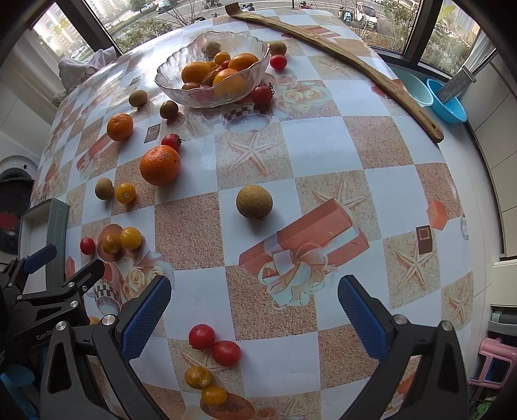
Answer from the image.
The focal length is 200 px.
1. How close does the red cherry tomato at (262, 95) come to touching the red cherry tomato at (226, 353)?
about 0.215 m
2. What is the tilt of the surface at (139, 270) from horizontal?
about 0 degrees
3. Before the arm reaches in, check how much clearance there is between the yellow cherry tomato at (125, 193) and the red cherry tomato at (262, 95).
about 0.147 m
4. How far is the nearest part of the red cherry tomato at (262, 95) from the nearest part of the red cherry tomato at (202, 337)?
about 0.206 m
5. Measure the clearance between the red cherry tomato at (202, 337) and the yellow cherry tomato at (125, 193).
about 0.132 m
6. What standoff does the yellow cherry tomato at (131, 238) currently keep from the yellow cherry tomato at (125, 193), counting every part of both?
about 0.029 m
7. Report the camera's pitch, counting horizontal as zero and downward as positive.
about 74 degrees
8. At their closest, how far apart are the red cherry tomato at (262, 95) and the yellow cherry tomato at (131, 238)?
about 0.167 m
